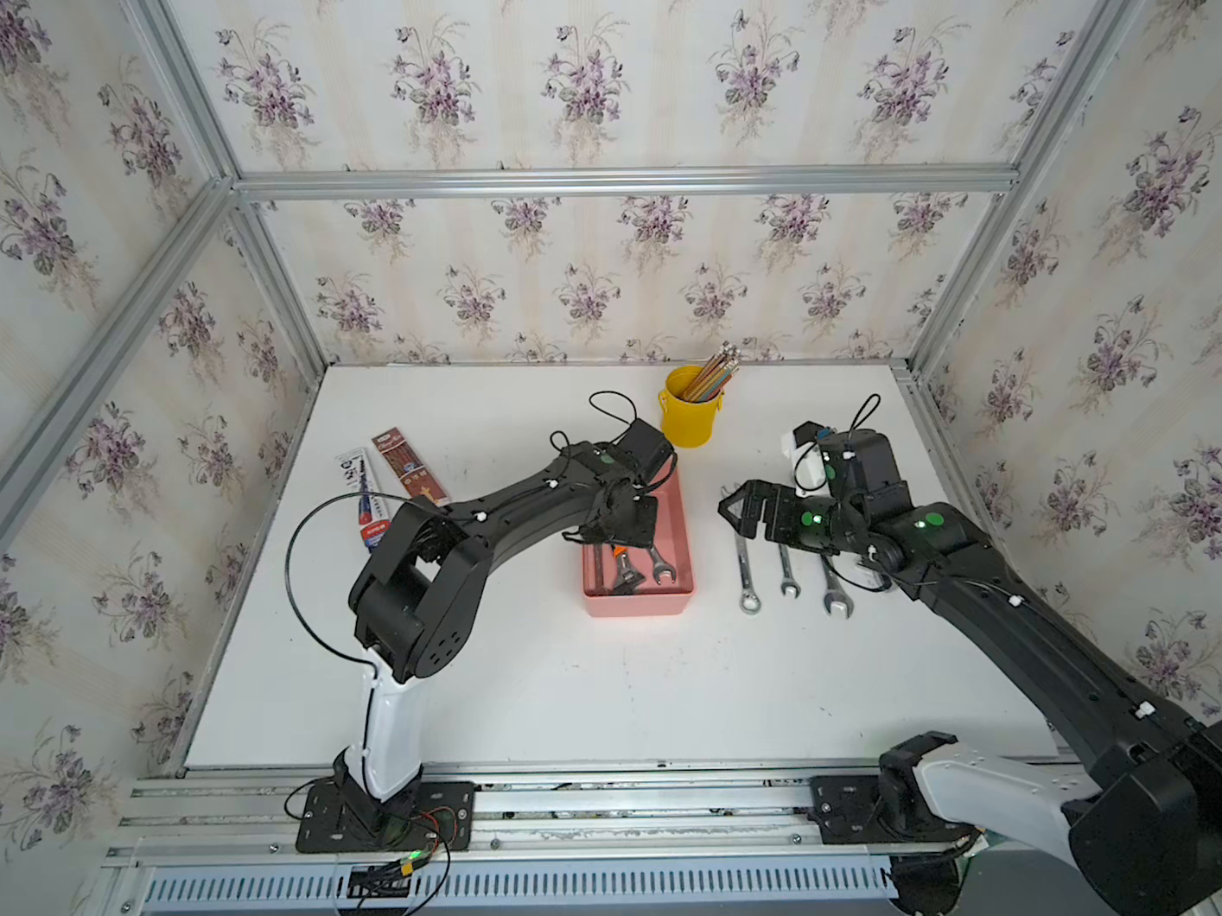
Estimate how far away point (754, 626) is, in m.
0.911
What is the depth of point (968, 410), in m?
1.142
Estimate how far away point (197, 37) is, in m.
0.819
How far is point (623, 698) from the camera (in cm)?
84.4
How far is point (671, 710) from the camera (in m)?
0.840
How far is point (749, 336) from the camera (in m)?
1.240
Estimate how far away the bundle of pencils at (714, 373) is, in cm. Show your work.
Real size ≈ 11.3 cm
Edges: (696, 402), (733, 344)
Size in pixels = √((733 − 696)² + (402 − 344)²) = 69 px
Focal length ≈ 630 px
Distance from the camera = focal length × real size / size in pixels = 630 × 11.3 / 69 = 103.2 cm
